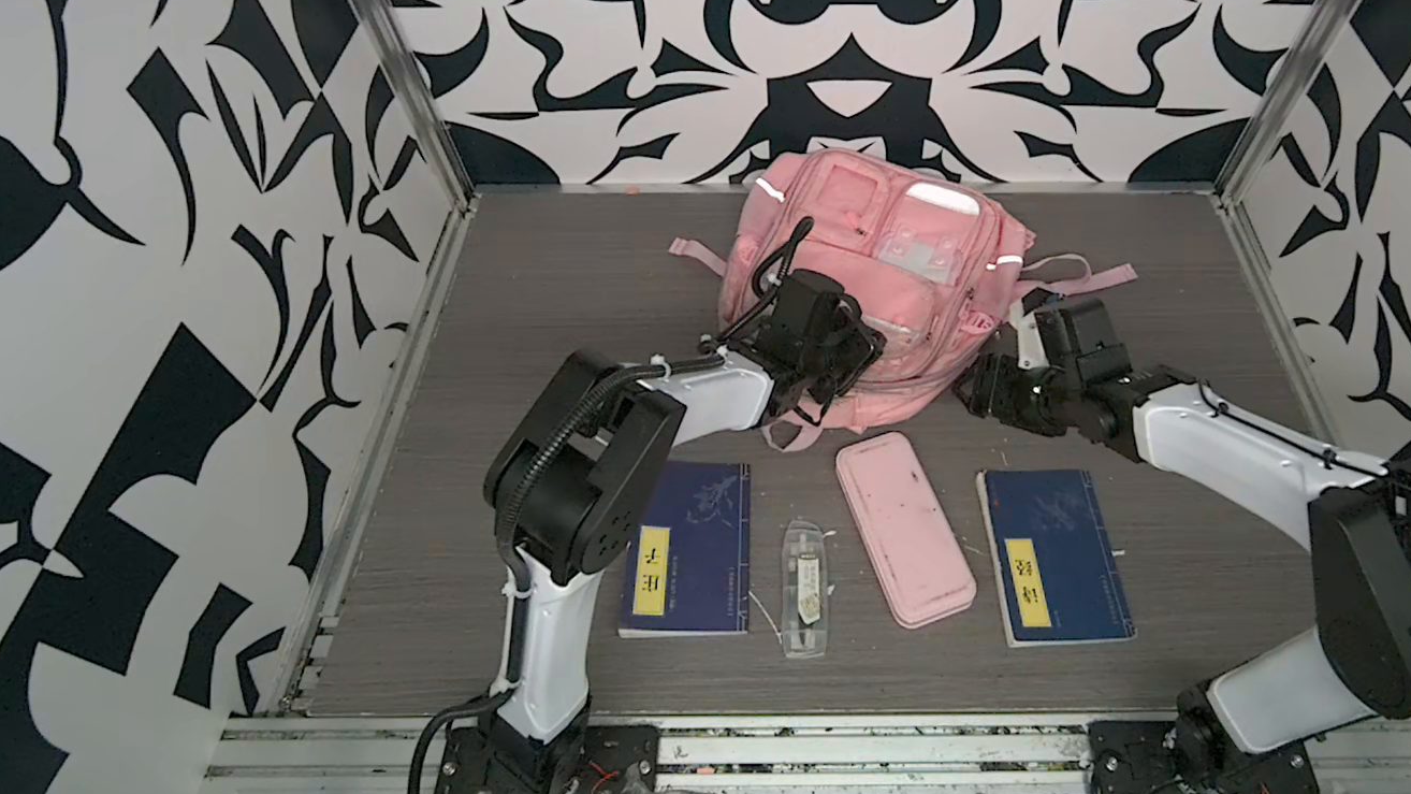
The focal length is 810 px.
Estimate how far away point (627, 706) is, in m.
0.797
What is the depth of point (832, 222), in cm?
114.4
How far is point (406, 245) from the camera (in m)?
1.144
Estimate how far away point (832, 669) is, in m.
0.815
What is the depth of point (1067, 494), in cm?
92.5
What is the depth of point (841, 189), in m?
1.186
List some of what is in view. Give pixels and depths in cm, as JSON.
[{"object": "clear plastic packet", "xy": [803, 540], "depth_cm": 88.6}, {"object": "pink pencil case", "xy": [926, 579], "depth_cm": 84.4}]
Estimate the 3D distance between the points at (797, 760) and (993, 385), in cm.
40.2
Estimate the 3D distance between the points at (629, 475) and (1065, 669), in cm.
54.3
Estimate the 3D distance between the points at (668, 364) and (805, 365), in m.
0.249
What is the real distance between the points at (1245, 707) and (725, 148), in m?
0.927
